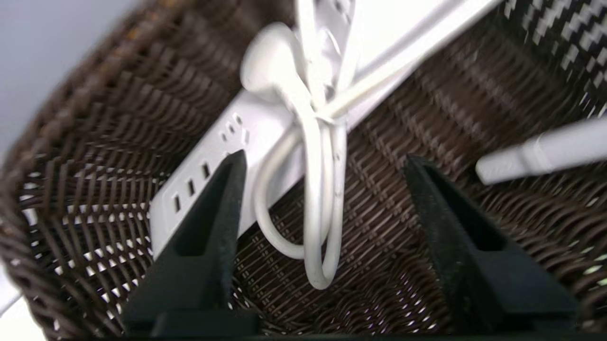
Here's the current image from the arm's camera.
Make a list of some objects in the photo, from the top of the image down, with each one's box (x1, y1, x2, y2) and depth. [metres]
- brown wicker basket: [0, 0, 607, 339], 0.158 m
- white plastic tube: [476, 118, 607, 185], 0.124 m

